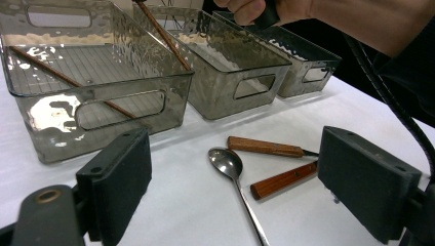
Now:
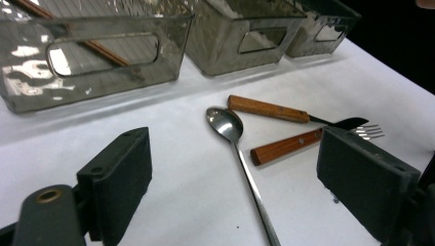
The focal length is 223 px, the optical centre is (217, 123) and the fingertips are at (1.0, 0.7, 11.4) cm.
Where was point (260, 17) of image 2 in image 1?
[250, 69]
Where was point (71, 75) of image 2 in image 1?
[92, 128]
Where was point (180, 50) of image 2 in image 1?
[183, 101]
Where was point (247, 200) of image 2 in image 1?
[250, 233]
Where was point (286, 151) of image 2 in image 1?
[283, 184]
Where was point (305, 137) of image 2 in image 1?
[300, 171]
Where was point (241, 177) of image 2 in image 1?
[243, 211]
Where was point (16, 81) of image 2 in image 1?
[48, 137]
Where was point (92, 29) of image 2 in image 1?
[112, 91]
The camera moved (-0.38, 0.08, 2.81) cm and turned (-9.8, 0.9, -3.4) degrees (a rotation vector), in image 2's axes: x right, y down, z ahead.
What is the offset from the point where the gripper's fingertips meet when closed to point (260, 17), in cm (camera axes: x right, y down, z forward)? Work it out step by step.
Match in image 1: (250, 69)
Lens distortion: small
Corrected for the turn = (250, 69) rotated by (9.8, -0.9, 3.4) degrees = (253, 29)
Disparity in y = 29 - 17 = 12 px
Pixels from centre = 29 - 123 = -94 px
Depth = (focal length * move down - pixels from centre * move ahead) / disparity = (223 * 0.08 - (-94) * 2.81) / 12 = (17.84 - (-264.14)) / 12 = 281.98 / 12 = 23.5 cm
Right of the camera = (x - centre x) * depth / focal length = (260 - 217) * 23.5 / 223 = 4.5 cm
Down from the camera = (y - centre y) * depth / focal length = (17 - 123) * 23.5 / 223 = -11.2 cm
From the fingertips = (right, down, depth) - fingertips = (4.5, -11.2, 23.5) - (1.0, 0.7, 11.4) = (3.5, -11.9, 12.1) cm
Would the fingertips close on that exact spot? no
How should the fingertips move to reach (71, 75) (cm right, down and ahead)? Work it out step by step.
Match in image 1: (92, 128)
Lens distortion: small
Corrected for the turn = (92, 128) rotated by (9.8, -0.9, 3.4) degrees = (87, 82)
Disparity in x = 87 - 71 = 16 px
Pixels from centre = 87 - 217 = -130 px
Depth = (focal length * move right - pixels from centre * move ahead) / disparity = (223 * (-0.38) - (-130) * 2.81) / 16 = (-84.74 - (-365.3)) / 16 = 280.56 / 16 = 17.5 cm
Right of the camera = (x - centre x) * depth / focal length = (71 - 217) * 17.5 / 223 = -11.5 cm
Down from the camera = (y - centre y) * depth / focal length = (75 - 123) * 17.5 / 223 = -3.8 cm
From the fingertips = (right, down, depth) - fingertips = (-11.5, -3.8, 17.5) - (1.0, 0.7, 11.4) = (-12.5, -4.5, 6.1) cm
Would the fingertips close on that exact spot? no
